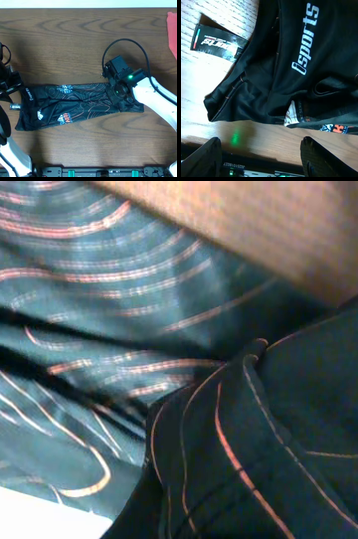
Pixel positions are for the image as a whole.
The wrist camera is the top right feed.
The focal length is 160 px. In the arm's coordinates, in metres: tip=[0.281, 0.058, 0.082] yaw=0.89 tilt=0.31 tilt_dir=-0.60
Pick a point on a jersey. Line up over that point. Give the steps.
Jersey: pixel (339, 74)
Going straight down, the gripper lands at: (258, 70)
Gap right in the image ≈ 0.079 m
Gap up in the image ≈ -0.007 m
Image right, in the arm's axes = (cos(yaw), sin(yaw)) = (cos(0.89), sin(0.89)) = (0.629, 0.777)
Image up, in the arm's axes = (-sin(yaw), cos(yaw)) = (-0.777, 0.629)
Move = gap right × image right + gap up × image up = 0.079 × (0.629, 0.777) + (-0.007) × (-0.777, 0.629) = (0.055, 0.057) m
Target = tip + move = (0.281, 0.058) + (0.055, 0.057) = (0.336, 0.115) m
Distance to move = √(0.055² + 0.057²) = 0.079 m
Lined up before moving (within 0.02 m)? 0.079 ≥ 0.02, so no
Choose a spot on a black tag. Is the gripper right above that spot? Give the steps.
Black tag: pixel (218, 41)
Going straight down, the gripper lands at: (258, 70)
Gap right in the image ≈ -0.037 m
Gap up in the image ≈ 0.019 m
Image right, in the arm's axes = (cos(yaw), sin(yaw)) = (cos(0.89), sin(0.89)) = (0.629, 0.777)
Image up, in the arm's axes = (-sin(yaw), cos(yaw)) = (-0.777, 0.629)
Move = gap right × image right + gap up × image up = -0.037 × (0.629, 0.777) + 0.019 × (-0.777, 0.629) = (-0.038, -0.017) m
Target = tip + move = (0.281, 0.058) + (-0.038, -0.017) = (0.243, 0.041) m
Distance to move = √((-0.038)² + (-0.017)²) = 0.042 m
Lined up (within 0.02 m)? 0.042 ≥ 0.02, so no
